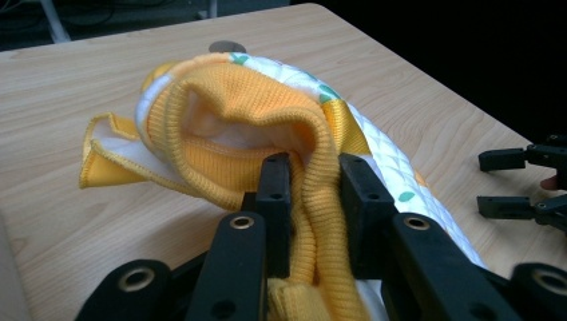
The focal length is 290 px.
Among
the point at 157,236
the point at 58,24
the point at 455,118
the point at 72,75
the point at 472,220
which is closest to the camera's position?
the point at 157,236

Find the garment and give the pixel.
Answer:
(268, 127)

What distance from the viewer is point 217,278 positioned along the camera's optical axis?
0.171ft

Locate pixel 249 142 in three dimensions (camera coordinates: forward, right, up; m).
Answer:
(0.108, -0.012, 0.007)

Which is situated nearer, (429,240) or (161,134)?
(429,240)

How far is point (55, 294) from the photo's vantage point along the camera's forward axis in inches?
6.98

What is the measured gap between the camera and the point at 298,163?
0.331 ft

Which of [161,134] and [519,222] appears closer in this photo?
[161,134]

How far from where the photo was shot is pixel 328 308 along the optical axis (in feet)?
0.245

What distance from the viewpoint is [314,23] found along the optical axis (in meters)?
0.483

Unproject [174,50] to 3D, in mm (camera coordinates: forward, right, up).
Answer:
(363, -136, 138)

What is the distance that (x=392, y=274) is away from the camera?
0.231 ft

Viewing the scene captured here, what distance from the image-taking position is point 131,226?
8.38 inches

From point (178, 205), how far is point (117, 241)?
4.9 centimetres

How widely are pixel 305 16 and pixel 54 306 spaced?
49.3 cm

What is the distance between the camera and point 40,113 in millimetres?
263
